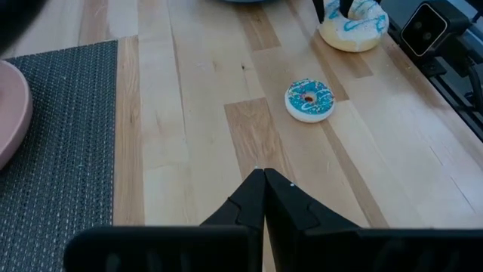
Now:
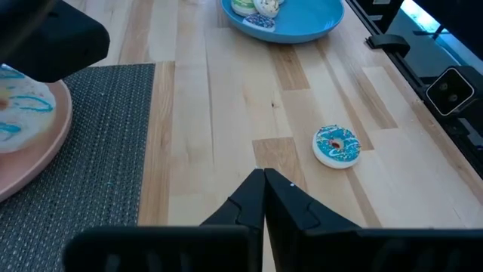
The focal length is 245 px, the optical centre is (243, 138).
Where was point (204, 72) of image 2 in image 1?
[169, 43]
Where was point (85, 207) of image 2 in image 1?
[59, 192]
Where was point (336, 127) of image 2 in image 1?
[308, 80]
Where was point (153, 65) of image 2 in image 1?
[115, 42]
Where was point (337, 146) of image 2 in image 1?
[310, 100]
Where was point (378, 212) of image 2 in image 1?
[355, 160]
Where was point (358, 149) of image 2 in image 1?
[331, 100]
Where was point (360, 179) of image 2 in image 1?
[336, 130]
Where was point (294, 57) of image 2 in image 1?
[263, 15]
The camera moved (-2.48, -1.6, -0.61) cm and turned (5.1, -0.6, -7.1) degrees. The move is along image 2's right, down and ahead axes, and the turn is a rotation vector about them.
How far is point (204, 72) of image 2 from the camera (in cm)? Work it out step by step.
Match in image 1: (169, 43)
Lens distortion: small
With the camera's turn undone = (169, 43) rotated by (-5.1, 0.6, 7.1) degrees = (185, 60)
Parallax in x = 185 - 204 = -19 px
Pixels from centre = 185 - 243 = -58 px
Depth = (focal length * move right - pixels from centre * move ahead) / parallax = (245 * (-2.48) - (-58) * (-0.61)) / (-19) = (-607.6 - 35.38) / (-19) = -642.98 / (-19) = 33.8 cm
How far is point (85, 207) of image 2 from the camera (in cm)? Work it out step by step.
Match in image 1: (59, 192)
Lens distortion: small
With the camera's turn undone = (59, 192) rotated by (-5.1, 0.6, 7.1) degrees = (53, 191)
Parallax in x = 53 - 85 = -32 px
Pixels from centre = 53 - 243 = -190 px
Depth = (focal length * move right - pixels from centre * move ahead) / parallax = (245 * (-2.48) - (-190) * (-0.61)) / (-32) = (-607.6 - 115.9) / (-32) = -723.5 / (-32) = 22.6 cm
